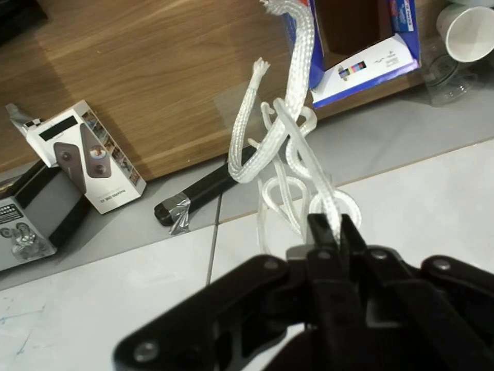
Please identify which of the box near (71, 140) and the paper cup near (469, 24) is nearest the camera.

paper cup

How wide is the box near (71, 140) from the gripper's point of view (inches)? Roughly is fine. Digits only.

5

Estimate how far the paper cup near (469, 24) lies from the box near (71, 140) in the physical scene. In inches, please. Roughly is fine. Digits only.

31

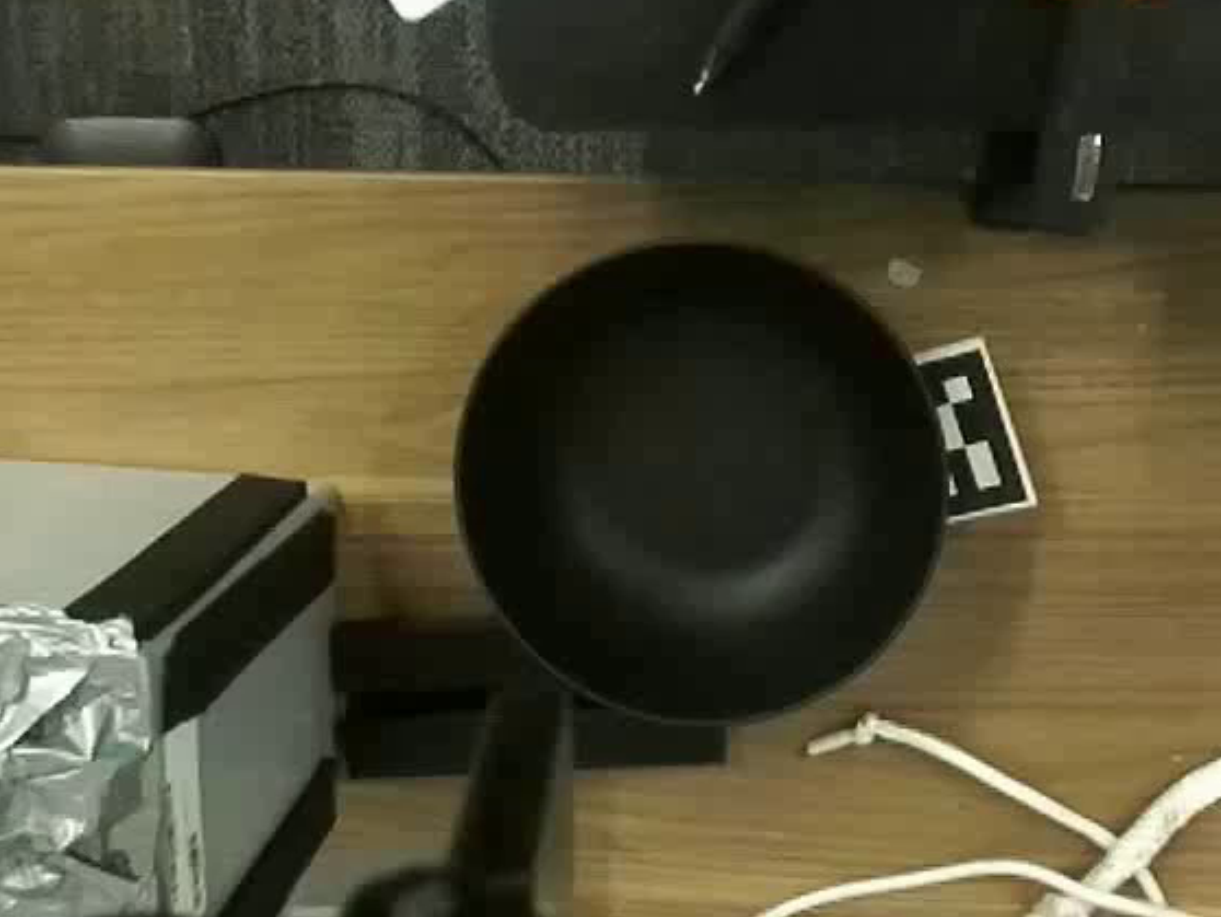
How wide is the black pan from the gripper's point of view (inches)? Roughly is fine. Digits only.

7

